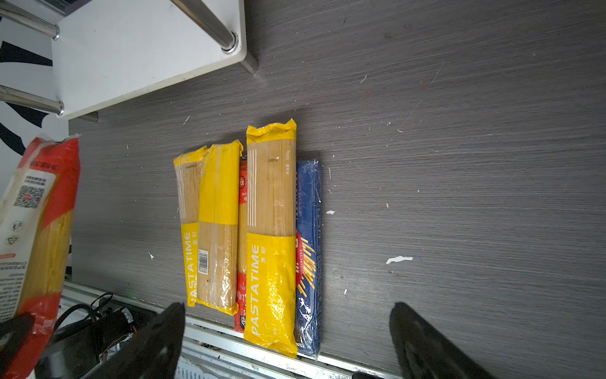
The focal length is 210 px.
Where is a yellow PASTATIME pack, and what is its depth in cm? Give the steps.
Pixel: (270, 251)
Opposite edges: (270, 348), (274, 236)
Apparent size = √((274 − 270)² + (348 − 236)²) = 112 px
True size ≈ 15.5 cm
Depth = focal length × true size / apparent size = 210 × 15.5 / 112 = 29.1 cm
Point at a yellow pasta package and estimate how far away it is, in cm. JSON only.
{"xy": [270, 141], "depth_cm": 30.9}
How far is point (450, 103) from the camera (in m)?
0.275
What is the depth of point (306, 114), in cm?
34.6
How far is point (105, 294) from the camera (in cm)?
53.1
